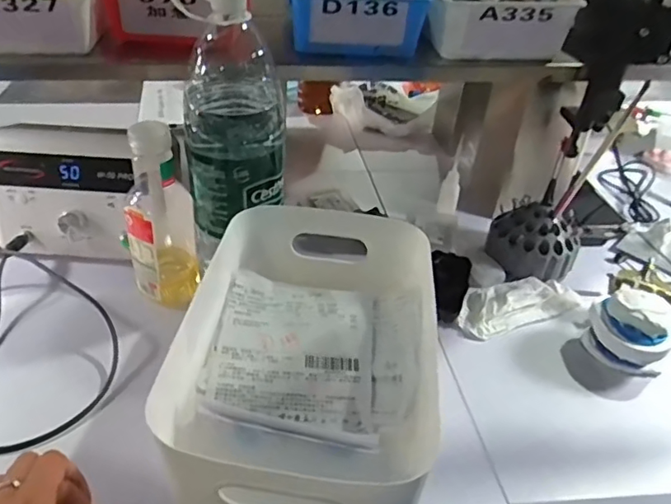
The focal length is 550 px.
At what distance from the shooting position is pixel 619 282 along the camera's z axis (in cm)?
62.2

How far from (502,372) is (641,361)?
0.133m

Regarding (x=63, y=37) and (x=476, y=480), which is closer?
(x=476, y=480)

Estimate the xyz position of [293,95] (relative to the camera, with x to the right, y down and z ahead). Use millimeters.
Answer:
(-81, -297, 1045)

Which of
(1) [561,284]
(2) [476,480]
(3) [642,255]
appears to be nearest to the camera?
(2) [476,480]

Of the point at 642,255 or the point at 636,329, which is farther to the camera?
the point at 642,255

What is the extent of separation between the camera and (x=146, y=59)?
608 millimetres

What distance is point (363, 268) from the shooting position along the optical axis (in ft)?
1.979

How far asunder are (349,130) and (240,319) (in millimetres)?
543

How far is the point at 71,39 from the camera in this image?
1.774 ft

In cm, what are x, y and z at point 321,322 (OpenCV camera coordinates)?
(-1.5, 7.0, 55.2)

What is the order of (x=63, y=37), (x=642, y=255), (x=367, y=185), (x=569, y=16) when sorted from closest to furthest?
(x=63, y=37) < (x=569, y=16) < (x=642, y=255) < (x=367, y=185)

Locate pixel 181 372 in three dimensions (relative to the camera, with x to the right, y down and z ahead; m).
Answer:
(-0.126, 0.099, 0.446)

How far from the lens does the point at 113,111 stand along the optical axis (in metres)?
1.035

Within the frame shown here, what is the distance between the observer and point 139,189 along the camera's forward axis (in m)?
0.538

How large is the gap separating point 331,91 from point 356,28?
1.417 feet

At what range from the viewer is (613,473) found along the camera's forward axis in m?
0.509

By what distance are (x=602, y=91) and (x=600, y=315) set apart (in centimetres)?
24.9

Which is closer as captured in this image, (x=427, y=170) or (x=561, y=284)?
(x=561, y=284)

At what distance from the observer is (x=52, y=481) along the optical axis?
1.246 ft

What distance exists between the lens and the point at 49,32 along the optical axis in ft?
1.754

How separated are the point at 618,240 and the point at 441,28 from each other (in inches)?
15.13

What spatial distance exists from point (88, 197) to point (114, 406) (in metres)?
0.249
